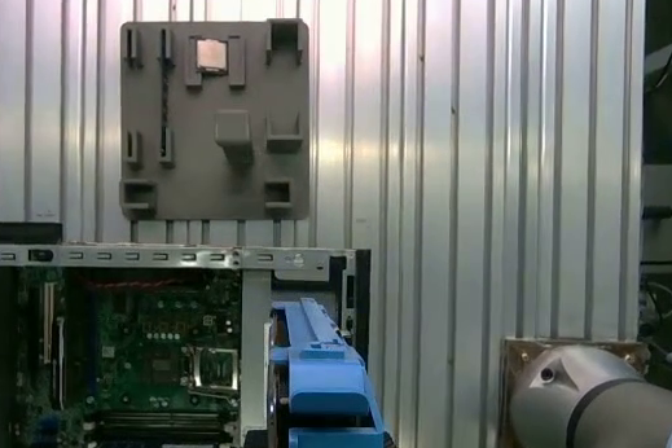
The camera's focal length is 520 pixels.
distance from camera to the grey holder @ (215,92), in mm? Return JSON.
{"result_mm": 565}

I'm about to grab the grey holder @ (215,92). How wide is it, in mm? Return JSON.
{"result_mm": 206}

